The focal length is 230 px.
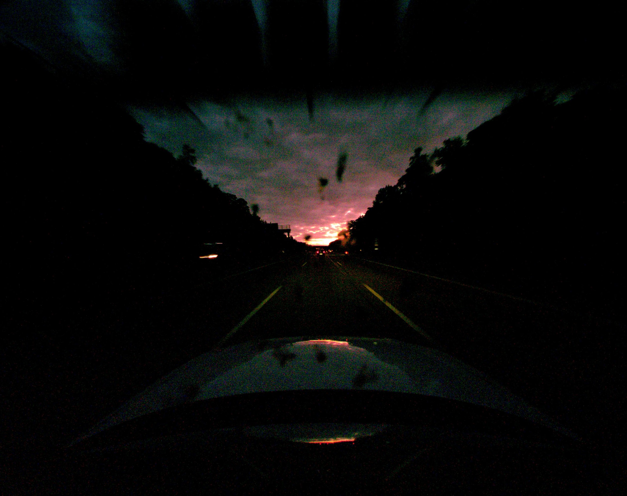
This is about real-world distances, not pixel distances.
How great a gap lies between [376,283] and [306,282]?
3003mm

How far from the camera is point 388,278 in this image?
11024 millimetres

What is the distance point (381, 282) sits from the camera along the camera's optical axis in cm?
1006

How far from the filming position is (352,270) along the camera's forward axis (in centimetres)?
1532

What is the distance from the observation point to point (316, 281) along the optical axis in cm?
1089

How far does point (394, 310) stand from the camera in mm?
5597

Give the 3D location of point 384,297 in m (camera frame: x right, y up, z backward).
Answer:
(1.98, -1.50, -7.00)

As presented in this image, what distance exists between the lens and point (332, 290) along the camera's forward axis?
8213 millimetres

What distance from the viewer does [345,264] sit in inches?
850

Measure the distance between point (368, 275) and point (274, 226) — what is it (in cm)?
4601

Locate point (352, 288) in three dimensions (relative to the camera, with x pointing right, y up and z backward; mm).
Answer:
(1281, -1534, -8788)

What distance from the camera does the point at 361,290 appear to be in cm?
827

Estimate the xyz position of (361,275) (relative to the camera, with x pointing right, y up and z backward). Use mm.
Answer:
(2353, -1518, -12621)

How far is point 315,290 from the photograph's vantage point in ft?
27.6
